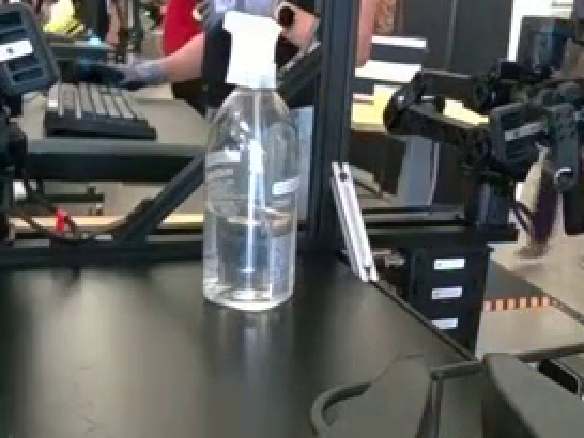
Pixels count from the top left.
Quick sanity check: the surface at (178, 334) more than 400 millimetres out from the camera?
yes
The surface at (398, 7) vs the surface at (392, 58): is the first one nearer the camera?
no
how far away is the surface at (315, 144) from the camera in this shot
798 millimetres
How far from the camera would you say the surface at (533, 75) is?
789 millimetres
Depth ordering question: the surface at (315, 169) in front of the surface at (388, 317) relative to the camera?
no
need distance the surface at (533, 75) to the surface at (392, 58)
1905 millimetres
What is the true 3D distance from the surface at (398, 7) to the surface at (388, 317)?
3948 millimetres
